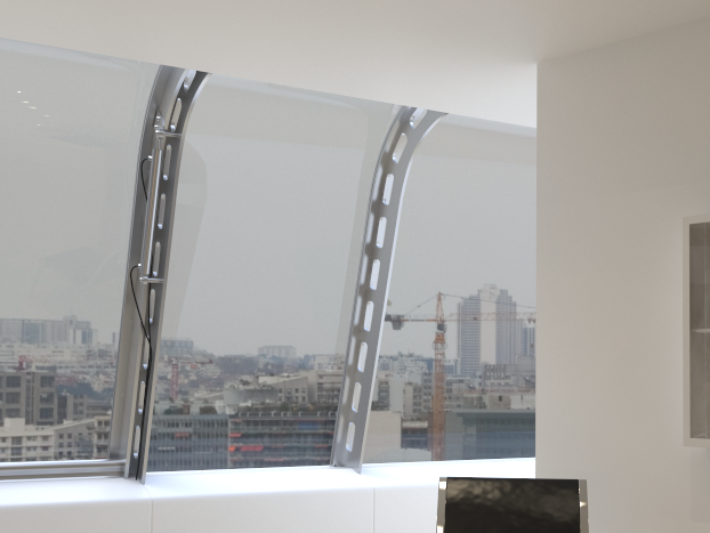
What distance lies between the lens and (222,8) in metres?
4.31

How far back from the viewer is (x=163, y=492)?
20.5 ft

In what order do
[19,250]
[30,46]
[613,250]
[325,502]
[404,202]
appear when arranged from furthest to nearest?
[404,202] → [325,502] → [19,250] → [30,46] → [613,250]

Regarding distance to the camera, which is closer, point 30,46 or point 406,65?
point 406,65

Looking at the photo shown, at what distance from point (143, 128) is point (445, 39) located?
91.4 inches

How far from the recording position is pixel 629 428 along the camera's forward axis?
4337 millimetres

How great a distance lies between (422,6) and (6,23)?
6.00 feet

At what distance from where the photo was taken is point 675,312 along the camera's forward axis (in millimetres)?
4221

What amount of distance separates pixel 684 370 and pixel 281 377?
3534mm

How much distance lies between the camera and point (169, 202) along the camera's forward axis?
6.13m

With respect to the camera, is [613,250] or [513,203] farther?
[513,203]

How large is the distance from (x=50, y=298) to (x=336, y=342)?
6.44 ft

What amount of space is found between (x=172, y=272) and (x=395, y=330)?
5.63ft

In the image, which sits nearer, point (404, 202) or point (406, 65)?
point (406, 65)

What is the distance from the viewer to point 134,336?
634 centimetres

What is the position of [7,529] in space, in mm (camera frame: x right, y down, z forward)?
(-1965, 1488, 5761)

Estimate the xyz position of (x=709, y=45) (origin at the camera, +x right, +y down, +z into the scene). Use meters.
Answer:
(1.48, -0.92, 4.22)

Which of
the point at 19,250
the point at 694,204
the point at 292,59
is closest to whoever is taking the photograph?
the point at 694,204

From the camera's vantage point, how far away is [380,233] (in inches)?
279

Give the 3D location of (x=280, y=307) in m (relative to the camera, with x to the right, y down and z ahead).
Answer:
(-0.50, 0.28, 6.88)

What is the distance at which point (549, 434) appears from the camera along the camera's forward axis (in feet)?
15.3

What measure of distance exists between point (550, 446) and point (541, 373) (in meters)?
0.35

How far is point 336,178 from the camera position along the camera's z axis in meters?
6.88
